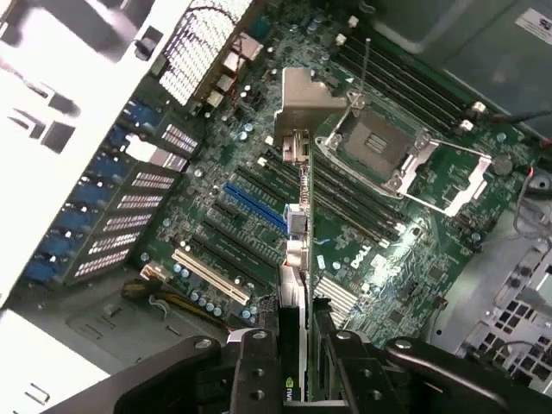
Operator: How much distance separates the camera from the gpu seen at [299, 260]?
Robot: 151 millimetres
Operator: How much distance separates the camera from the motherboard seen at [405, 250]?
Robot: 336 millimetres
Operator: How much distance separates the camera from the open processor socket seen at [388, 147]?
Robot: 331 millimetres
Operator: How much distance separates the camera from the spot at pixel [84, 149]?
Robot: 189 millimetres
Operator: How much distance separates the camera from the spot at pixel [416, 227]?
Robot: 335 millimetres
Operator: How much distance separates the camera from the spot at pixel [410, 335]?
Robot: 339 millimetres
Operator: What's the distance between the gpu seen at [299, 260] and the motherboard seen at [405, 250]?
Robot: 221 millimetres
